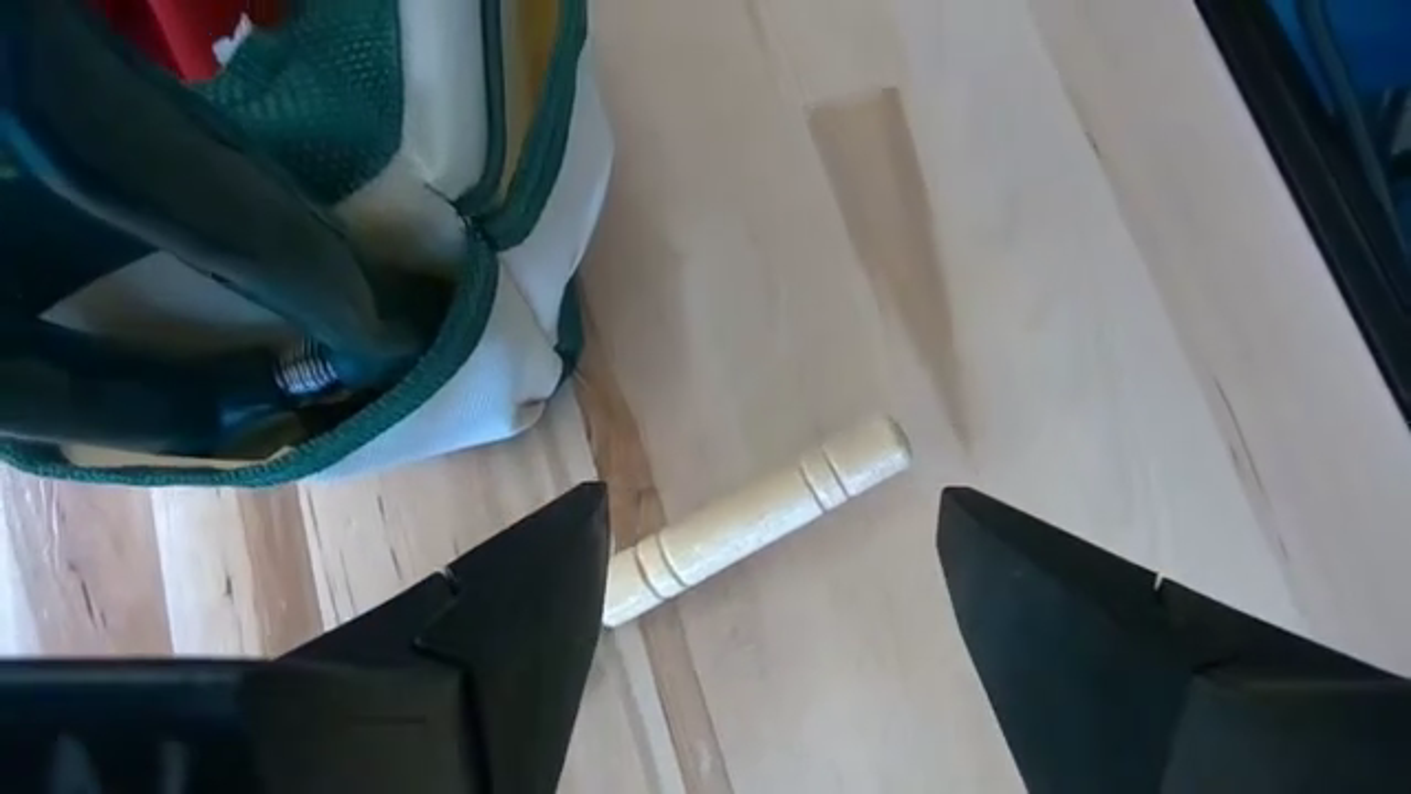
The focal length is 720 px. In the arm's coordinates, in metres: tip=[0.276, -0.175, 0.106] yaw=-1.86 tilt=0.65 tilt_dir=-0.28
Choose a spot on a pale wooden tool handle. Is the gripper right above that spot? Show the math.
Pale wooden tool handle: at (702, 543)
Going straight down, the gripper lands at: (749, 573)
Gap right in the picture ≈ -0.013 m
Gap up in the picture ≈ 0.006 m
Picture right, in the arm's axes = (cos(yaw), sin(yaw)) = (cos(-1.86), sin(-1.86)) = (-0.285, -0.958)
Picture up, in the arm's axes = (-sin(yaw), cos(yaw)) = (0.958, -0.285)
Move = gap right * picture right + gap up * picture up = -0.013 * (-0.285, -0.958) + 0.006 * (0.958, -0.285) = (0.009, 0.011) m
Goal = tip + move = (0.276, -0.175) + (0.009, 0.011) = (0.285, -0.164) m
Length of the move = sqrt(0.009^2 + 0.011^2) = 0.014 m
Lined up (within 0.02 m)? 0.014 < 0.02, so yes
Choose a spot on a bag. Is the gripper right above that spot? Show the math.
Bag: at (400, 263)
Going straight down, the gripper lands at: (749, 573)
Gap right in the picture ≈ -0.059 m
Gap up in the picture ≈ 0.040 m
Picture right, in the arm's axes = (cos(yaw), sin(yaw)) = (cos(-1.86), sin(-1.86)) = (-0.285, -0.958)
Picture up, in the arm's axes = (-sin(yaw), cos(yaw)) = (0.958, -0.285)
Move = gap right * picture right + gap up * picture up = -0.059 * (-0.285, -0.958) + 0.040 * (0.958, -0.285) = (0.055, 0.045) m
Goal = tip + move = (0.276, -0.175) + (0.055, 0.045) = (0.331, -0.130) m
Length of the move = sqrt(0.055^2 + 0.045^2) = 0.071 m
Lined up (within 0.02 m)? 0.071 >= 0.02, so no
